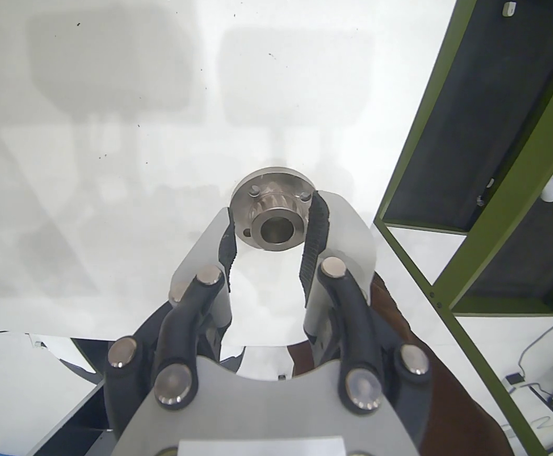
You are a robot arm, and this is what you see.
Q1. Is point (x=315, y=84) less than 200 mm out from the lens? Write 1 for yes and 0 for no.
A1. 1

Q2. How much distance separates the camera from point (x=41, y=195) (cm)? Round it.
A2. Around 14 cm.

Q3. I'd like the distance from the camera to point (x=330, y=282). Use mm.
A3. Somewhere near 82 mm.

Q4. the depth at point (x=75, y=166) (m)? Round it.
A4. 0.14 m.

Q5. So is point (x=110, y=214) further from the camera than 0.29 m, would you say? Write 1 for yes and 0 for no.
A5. 0

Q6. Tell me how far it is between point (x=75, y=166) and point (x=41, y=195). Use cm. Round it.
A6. About 3 cm apart.

